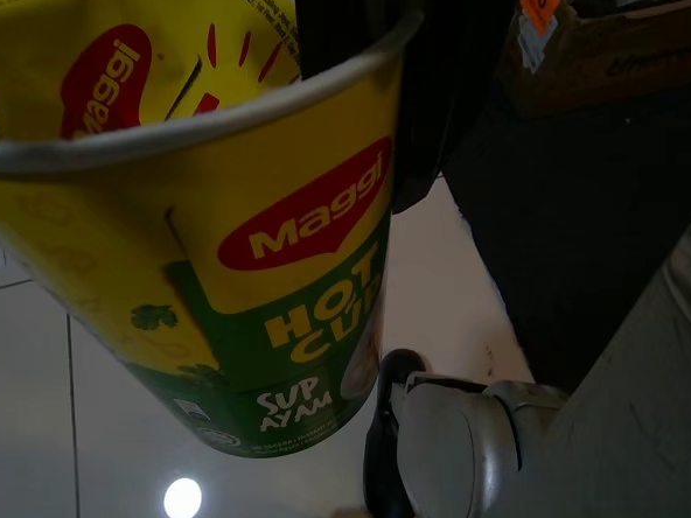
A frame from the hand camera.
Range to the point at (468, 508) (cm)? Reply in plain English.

The depth of the point at (468, 508) is 22.8 cm.

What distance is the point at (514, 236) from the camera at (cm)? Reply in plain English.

In camera coordinates, the point at (514, 236) has a depth of 65.0 cm.

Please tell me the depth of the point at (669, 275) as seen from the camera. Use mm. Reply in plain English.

The depth of the point at (669, 275) is 94 mm.

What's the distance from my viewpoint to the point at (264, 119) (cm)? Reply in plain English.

Relative to the camera, the point at (264, 119) sits at a depth of 6.5 cm.

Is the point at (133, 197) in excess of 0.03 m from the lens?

yep

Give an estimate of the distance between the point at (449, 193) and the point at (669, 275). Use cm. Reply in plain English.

The point at (669, 275) lies at a distance from the point at (449, 193) of about 60.1 cm.

